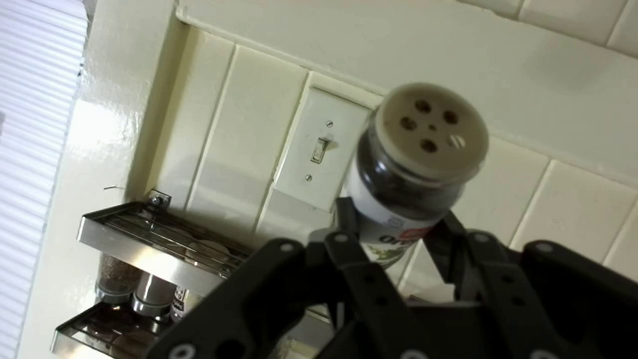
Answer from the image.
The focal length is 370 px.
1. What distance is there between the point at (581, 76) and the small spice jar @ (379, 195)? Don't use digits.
twenty-nine centimetres
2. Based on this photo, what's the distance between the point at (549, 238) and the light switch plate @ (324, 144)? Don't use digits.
twenty-three centimetres
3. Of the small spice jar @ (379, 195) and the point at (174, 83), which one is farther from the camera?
the point at (174, 83)
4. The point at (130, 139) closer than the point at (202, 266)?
no
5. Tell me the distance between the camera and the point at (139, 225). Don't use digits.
thirty-five centimetres
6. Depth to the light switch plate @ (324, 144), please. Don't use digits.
thirty-six centimetres
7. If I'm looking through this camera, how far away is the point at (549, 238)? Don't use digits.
thirty-four centimetres
